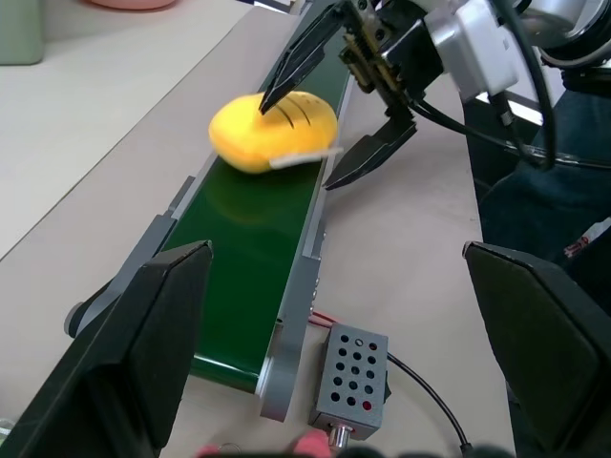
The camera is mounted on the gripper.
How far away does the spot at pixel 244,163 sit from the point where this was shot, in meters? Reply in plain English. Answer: Relative to the camera, the spot at pixel 244,163 sits at a depth of 0.26 meters.
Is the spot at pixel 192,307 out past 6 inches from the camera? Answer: no
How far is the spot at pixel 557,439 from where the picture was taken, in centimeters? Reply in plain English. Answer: The spot at pixel 557,439 has a depth from the camera of 7 centimeters.
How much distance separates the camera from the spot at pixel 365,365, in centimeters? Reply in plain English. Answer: From the viewpoint of this photo, the spot at pixel 365,365 is 23 centimeters away.
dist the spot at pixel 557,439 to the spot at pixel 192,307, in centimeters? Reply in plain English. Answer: Measured point to point, the spot at pixel 557,439 and the spot at pixel 192,307 are 8 centimeters apart.
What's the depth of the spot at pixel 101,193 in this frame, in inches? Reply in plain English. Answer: Along the camera's viewing axis, the spot at pixel 101,193 is 13 inches out.
